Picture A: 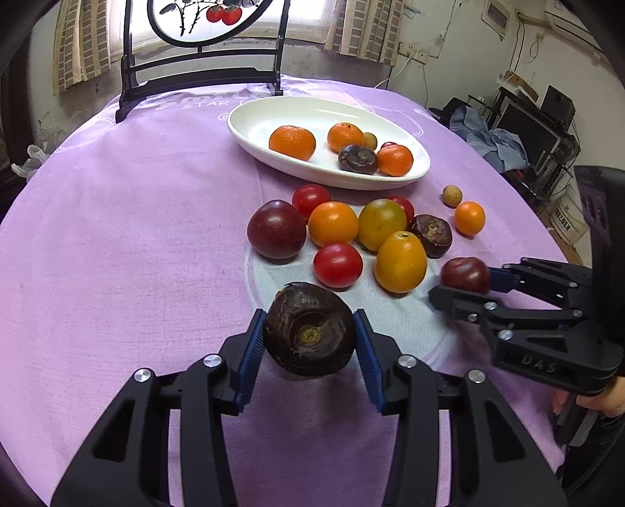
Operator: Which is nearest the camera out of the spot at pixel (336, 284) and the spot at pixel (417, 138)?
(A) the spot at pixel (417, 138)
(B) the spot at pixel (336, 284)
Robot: (B) the spot at pixel (336, 284)
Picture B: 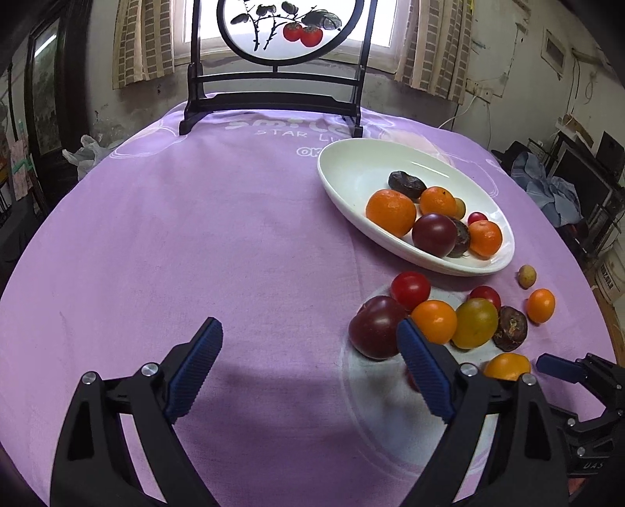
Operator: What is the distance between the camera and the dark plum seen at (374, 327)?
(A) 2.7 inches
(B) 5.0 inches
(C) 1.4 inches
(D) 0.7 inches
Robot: (B) 5.0 inches
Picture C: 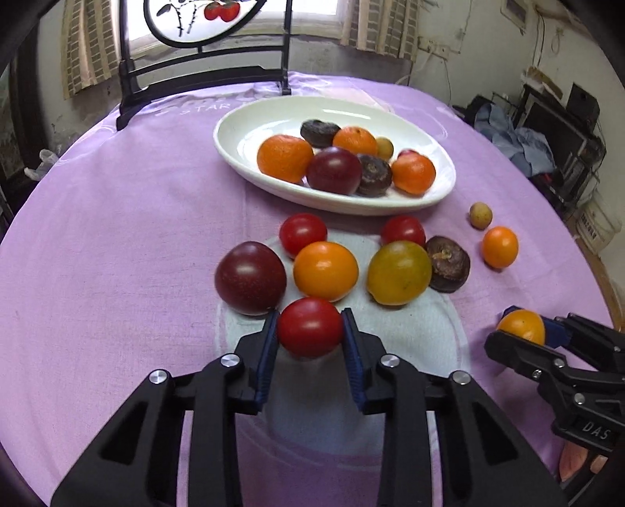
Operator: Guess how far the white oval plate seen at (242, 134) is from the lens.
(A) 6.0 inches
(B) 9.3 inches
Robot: (B) 9.3 inches
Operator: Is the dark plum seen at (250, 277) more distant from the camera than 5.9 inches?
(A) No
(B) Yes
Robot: (A) No
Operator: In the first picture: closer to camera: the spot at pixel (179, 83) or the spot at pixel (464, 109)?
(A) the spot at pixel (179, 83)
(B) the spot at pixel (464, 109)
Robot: (A) the spot at pixel (179, 83)
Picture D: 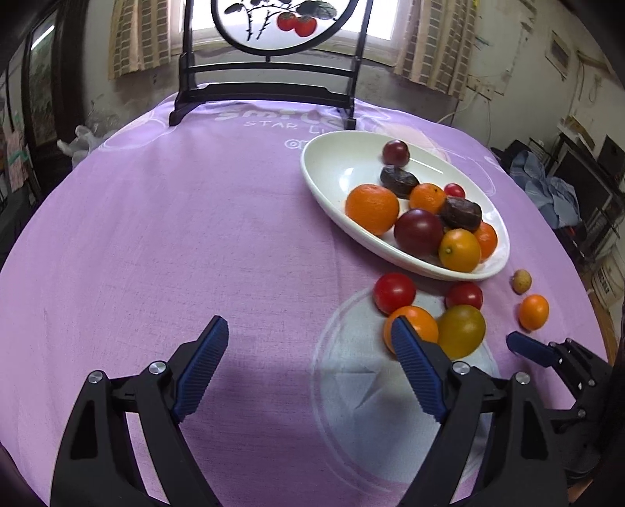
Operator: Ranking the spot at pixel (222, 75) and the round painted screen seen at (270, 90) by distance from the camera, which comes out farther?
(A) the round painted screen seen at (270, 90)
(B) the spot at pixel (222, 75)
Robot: (B) the spot at pixel (222, 75)
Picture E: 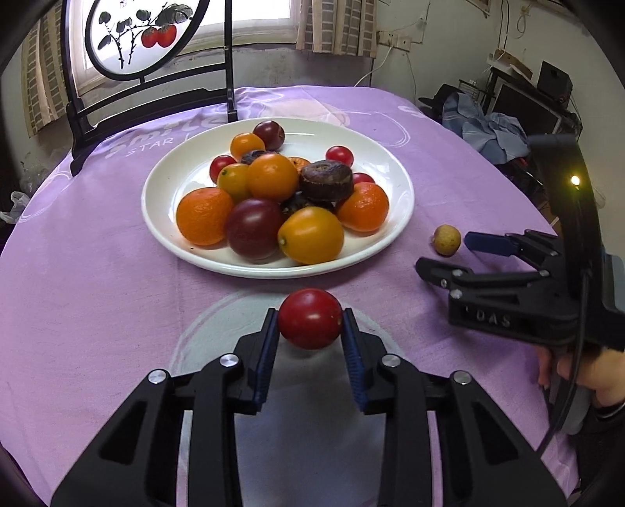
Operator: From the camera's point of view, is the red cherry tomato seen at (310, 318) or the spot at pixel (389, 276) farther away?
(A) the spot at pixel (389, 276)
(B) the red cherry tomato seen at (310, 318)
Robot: (A) the spot at pixel (389, 276)
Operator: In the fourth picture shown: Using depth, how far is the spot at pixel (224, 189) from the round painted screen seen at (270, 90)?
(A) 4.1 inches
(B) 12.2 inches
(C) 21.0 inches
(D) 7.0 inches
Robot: (B) 12.2 inches
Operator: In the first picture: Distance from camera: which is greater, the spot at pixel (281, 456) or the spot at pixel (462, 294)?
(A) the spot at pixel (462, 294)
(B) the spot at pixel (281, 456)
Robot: (A) the spot at pixel (462, 294)
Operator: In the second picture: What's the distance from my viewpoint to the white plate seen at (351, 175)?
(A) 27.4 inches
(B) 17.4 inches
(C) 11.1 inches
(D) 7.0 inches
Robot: (C) 11.1 inches
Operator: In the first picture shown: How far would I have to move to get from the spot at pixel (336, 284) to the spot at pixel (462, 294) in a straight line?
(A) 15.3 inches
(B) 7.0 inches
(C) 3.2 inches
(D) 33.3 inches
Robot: (C) 3.2 inches
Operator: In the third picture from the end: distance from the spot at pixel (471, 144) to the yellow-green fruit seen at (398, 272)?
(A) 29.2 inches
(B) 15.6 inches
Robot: (B) 15.6 inches
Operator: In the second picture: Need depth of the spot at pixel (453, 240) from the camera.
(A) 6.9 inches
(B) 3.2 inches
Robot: (A) 6.9 inches
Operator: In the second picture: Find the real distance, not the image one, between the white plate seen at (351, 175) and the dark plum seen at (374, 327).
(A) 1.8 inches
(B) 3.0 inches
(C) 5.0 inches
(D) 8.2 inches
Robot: (D) 8.2 inches
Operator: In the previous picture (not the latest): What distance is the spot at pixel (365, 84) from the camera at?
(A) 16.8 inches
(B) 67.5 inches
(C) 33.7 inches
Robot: (C) 33.7 inches
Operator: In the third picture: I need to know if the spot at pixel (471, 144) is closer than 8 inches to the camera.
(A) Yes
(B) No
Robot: (B) No
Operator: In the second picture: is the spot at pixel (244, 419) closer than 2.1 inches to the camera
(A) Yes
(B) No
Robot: (B) No
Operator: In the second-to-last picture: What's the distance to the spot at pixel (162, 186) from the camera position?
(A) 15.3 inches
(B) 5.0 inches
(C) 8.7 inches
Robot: (C) 8.7 inches
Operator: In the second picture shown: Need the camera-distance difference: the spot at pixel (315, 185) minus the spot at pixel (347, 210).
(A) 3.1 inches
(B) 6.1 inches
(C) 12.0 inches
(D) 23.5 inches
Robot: (A) 3.1 inches
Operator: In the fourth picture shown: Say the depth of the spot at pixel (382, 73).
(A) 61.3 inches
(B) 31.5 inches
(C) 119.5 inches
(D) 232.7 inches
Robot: (B) 31.5 inches
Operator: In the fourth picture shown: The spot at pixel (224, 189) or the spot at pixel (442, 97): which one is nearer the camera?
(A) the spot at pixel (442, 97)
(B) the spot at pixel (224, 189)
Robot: (B) the spot at pixel (224, 189)
